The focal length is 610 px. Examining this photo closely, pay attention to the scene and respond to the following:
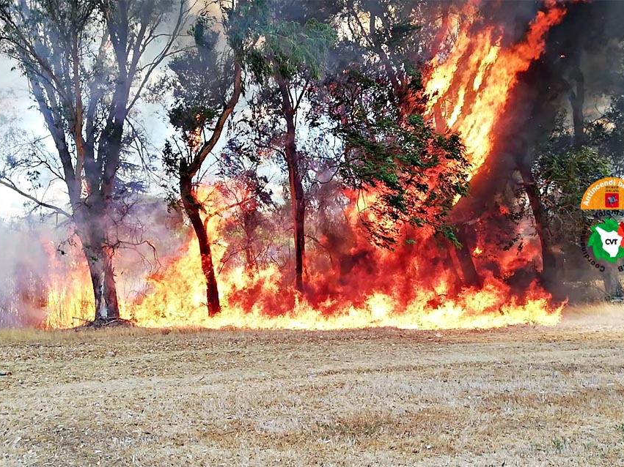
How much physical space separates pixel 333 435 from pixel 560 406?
8.12ft

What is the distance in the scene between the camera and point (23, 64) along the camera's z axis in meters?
15.1

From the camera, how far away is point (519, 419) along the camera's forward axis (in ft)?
18.8

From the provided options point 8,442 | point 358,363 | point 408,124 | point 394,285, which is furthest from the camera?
point 394,285

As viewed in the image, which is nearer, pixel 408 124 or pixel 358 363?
pixel 358 363

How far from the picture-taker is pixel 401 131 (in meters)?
14.1

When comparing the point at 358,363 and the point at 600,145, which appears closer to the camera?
the point at 358,363

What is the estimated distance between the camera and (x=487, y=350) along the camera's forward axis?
32.8ft

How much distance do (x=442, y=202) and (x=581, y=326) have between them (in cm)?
417

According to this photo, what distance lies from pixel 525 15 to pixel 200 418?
49.3 ft

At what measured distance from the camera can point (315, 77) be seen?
46.8 ft

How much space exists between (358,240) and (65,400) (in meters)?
13.2

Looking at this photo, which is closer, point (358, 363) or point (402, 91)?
point (358, 363)

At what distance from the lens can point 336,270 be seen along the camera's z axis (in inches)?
770

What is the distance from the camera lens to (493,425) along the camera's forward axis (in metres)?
5.55

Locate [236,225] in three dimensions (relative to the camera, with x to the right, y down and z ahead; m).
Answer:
(-2.40, -0.24, 19.37)

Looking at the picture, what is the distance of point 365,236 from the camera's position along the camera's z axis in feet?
56.9

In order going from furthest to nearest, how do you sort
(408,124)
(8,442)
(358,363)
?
(408,124) > (358,363) > (8,442)

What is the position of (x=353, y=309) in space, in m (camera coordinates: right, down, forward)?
(1.04, 1.94, 15.43)

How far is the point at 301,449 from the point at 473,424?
1677 mm

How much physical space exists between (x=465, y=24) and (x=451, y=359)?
11.0 m

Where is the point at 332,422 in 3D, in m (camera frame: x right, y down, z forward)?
(0.19, 1.77, 5.70)

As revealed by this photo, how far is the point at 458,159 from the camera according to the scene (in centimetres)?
1490
